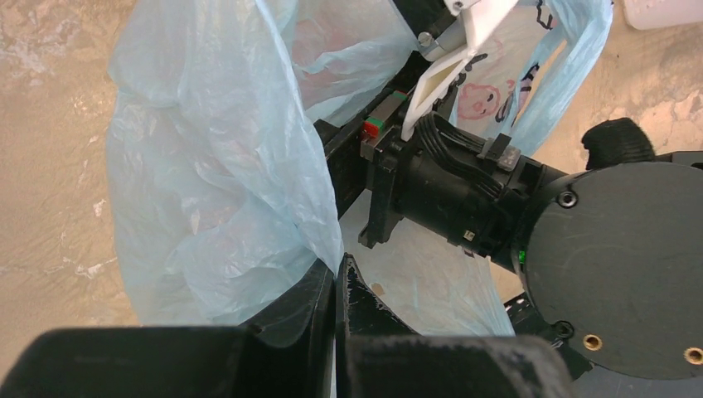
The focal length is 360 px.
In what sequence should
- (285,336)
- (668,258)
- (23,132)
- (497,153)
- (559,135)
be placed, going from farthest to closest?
1. (559,135)
2. (23,132)
3. (497,153)
4. (668,258)
5. (285,336)

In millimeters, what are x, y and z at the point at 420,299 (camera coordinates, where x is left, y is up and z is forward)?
(-52, -80, 291)

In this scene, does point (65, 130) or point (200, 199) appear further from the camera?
point (65, 130)

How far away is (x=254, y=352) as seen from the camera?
0.131ft

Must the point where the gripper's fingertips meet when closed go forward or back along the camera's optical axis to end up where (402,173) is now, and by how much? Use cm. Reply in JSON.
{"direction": "forward", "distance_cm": 2.1}

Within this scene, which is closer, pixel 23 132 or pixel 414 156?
pixel 414 156

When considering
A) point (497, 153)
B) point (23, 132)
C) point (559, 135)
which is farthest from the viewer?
point (559, 135)

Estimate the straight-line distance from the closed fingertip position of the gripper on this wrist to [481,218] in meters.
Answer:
0.070

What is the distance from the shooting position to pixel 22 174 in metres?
0.255

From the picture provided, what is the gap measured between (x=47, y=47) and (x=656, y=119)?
23.00 inches

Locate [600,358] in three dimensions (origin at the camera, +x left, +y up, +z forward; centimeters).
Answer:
(-6.8, -4.4, 9.8)

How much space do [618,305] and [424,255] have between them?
195 millimetres

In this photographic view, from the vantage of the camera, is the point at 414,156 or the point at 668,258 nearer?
the point at 668,258

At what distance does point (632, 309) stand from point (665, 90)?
443 millimetres

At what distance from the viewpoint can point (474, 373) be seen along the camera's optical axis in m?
0.032

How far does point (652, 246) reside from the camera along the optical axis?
3.59 inches

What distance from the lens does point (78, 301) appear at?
26.6 centimetres

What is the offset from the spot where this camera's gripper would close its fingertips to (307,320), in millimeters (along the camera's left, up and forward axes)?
(3, -2, -68)

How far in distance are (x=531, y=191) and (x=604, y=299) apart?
6.9cm

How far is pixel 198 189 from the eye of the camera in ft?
0.734

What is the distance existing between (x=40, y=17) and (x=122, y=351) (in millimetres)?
337

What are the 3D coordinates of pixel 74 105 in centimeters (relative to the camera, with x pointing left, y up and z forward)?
(21.0, 7.2, 26.1)

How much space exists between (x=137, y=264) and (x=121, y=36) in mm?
157

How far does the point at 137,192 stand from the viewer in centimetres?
23.6

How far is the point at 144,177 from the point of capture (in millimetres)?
232

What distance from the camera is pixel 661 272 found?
0.091m

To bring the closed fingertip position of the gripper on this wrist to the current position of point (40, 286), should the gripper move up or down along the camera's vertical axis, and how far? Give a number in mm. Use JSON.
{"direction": "down", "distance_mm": 38}
